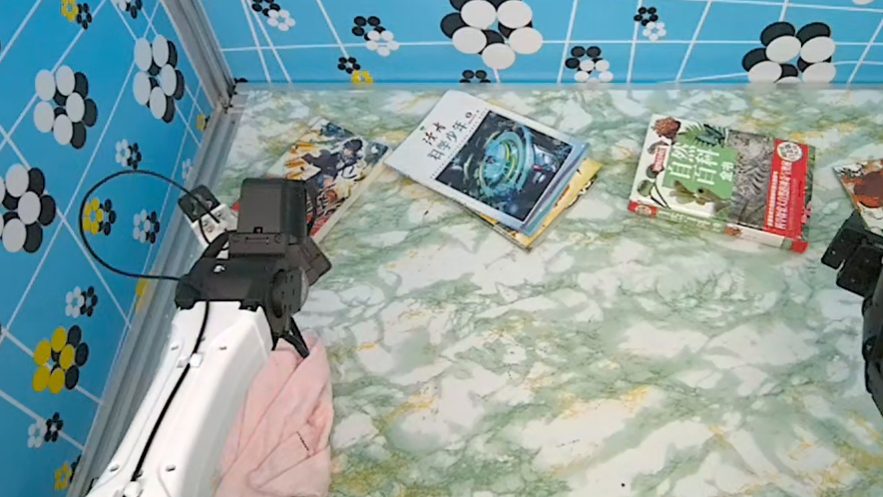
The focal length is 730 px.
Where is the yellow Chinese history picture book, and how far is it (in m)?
(526, 239), 1.028 m
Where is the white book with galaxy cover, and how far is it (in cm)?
(510, 169), 110.0 cm
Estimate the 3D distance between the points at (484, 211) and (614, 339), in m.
0.258
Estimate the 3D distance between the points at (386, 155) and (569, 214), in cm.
29.1
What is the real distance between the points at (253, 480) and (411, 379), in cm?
20.4
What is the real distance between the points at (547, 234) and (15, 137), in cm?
64.2
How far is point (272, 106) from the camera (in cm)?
120.4
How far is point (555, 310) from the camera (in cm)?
97.4
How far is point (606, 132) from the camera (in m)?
1.167
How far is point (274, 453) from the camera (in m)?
0.826
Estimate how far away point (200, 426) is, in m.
0.472
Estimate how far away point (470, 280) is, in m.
1.001
